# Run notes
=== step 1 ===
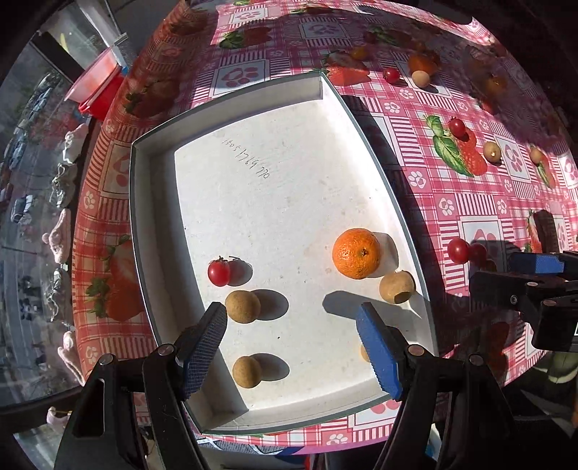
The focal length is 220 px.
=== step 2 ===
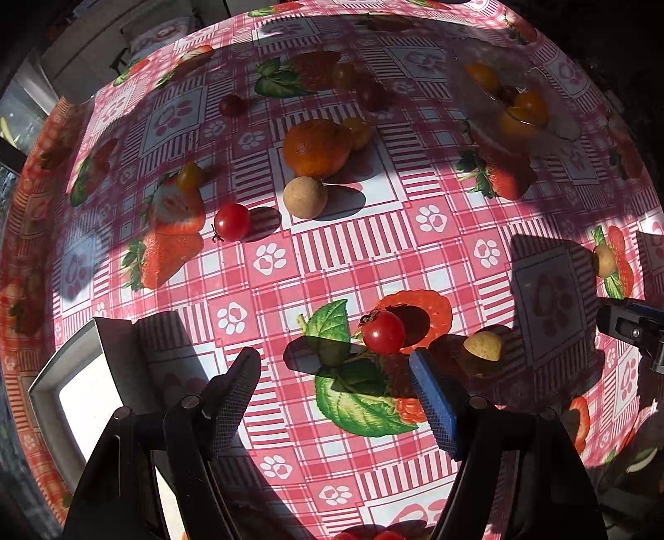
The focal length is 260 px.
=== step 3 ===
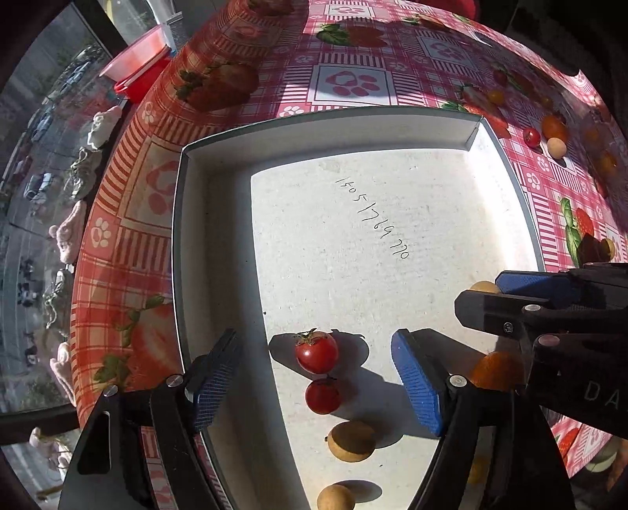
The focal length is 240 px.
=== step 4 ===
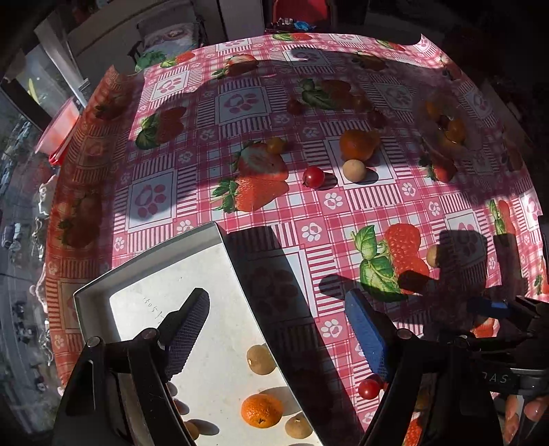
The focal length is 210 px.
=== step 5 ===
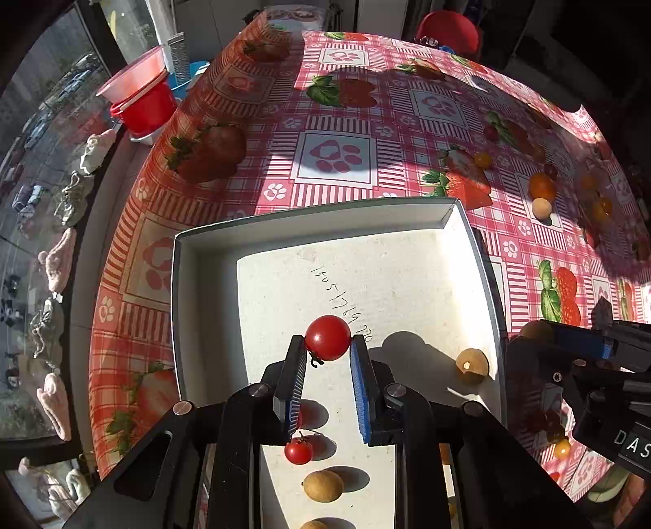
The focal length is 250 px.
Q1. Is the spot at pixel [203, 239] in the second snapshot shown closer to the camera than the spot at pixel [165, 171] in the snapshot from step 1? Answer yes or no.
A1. Yes

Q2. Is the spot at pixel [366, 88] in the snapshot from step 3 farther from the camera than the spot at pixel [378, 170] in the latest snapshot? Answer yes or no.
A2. No

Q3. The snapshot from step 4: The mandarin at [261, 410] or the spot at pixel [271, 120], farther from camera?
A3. The spot at pixel [271, 120]

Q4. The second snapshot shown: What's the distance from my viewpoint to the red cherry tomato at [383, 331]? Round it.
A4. 0.11 m

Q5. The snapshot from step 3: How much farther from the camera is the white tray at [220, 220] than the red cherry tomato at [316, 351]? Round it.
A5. 0.03 m

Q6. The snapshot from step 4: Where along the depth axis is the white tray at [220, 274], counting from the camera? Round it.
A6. 0.19 m

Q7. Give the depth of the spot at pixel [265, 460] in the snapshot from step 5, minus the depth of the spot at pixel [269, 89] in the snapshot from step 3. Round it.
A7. -0.03 m

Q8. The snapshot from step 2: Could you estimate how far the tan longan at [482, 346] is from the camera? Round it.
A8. 0.11 m

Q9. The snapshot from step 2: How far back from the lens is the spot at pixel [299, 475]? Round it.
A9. 0.12 m

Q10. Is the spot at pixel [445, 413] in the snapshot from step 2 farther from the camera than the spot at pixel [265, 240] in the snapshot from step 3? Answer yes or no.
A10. No

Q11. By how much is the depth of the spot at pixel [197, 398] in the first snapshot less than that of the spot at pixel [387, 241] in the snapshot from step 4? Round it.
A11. 0.04 m

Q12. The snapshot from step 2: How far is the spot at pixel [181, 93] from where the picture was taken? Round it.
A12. 0.17 m

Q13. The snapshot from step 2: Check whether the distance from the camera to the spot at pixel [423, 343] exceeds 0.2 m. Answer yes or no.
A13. No

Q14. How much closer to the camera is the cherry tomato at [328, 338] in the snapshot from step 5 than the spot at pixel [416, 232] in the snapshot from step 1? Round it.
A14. 0.07 m

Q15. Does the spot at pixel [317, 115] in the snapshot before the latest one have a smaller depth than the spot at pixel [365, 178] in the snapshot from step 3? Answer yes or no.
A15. No

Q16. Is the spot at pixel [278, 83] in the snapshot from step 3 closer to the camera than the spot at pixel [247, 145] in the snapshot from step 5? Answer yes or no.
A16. Yes

